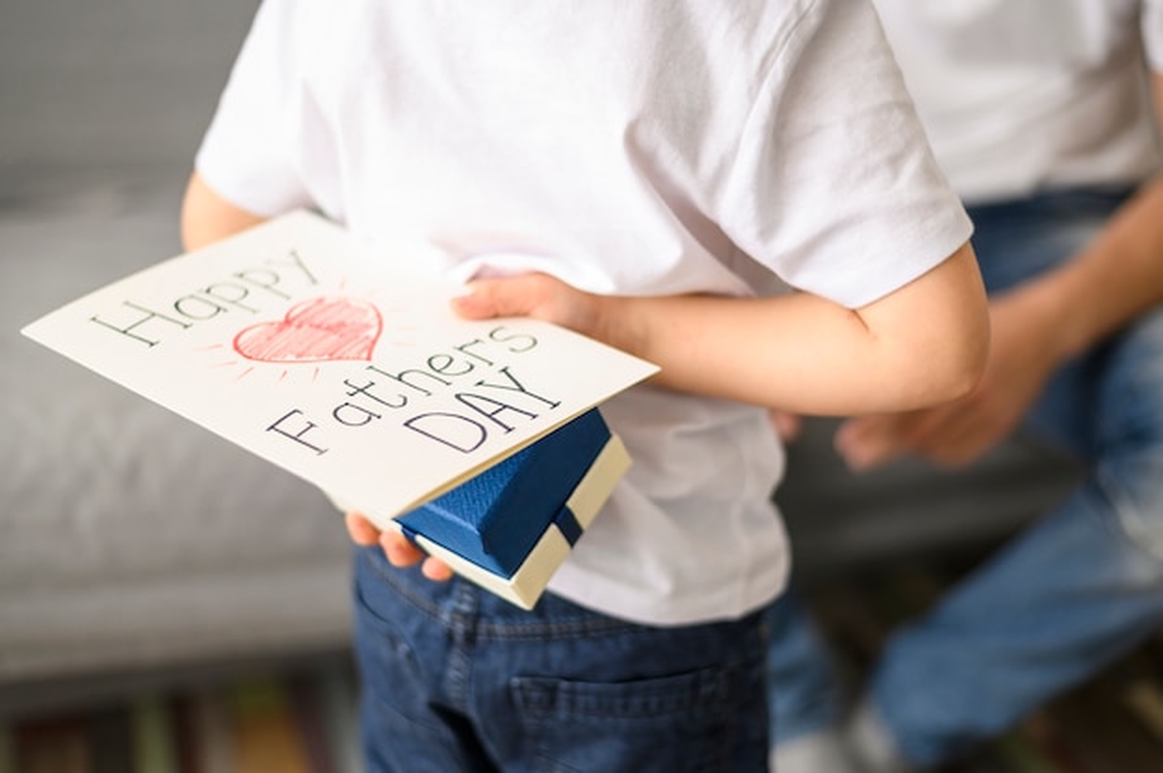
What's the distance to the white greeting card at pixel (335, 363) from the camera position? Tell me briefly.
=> From the lens, the white greeting card at pixel (335, 363) is about 71.8 cm away.
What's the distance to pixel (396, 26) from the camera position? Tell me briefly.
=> From the lens, pixel (396, 26) is about 72.2 cm away.
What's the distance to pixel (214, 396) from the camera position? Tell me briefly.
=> From the lens, pixel (214, 396) is about 69.6 cm away.
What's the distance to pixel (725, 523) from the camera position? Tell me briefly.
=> From the lens, pixel (725, 523) is about 81.4 cm away.
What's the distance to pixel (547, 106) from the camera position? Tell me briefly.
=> From the lens, pixel (547, 106) is about 71.0 cm away.
